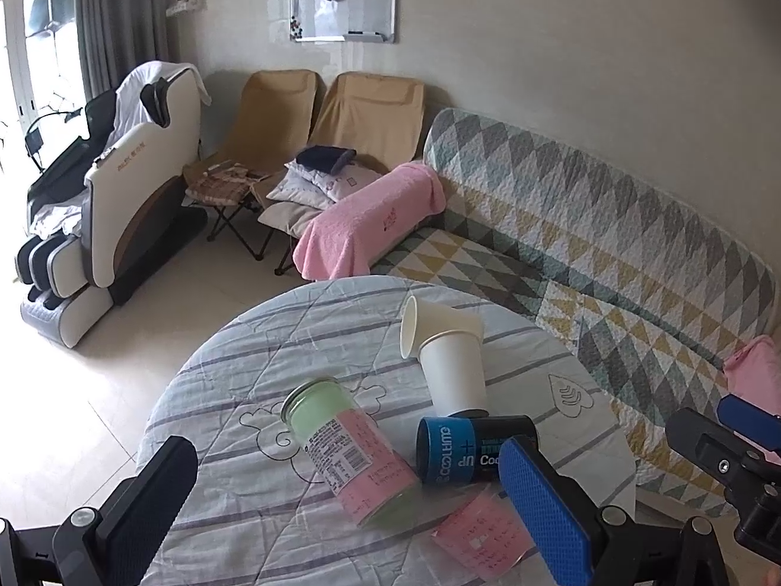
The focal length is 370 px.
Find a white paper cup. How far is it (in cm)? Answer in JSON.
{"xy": [450, 356], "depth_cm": 35.7}
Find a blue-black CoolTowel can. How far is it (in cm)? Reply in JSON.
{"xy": [457, 450], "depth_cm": 28.9}
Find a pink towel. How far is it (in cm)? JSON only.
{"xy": [368, 222], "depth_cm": 98.2}
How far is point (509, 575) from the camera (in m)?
0.252
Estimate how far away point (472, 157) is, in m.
1.149
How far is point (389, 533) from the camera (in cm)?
29.1
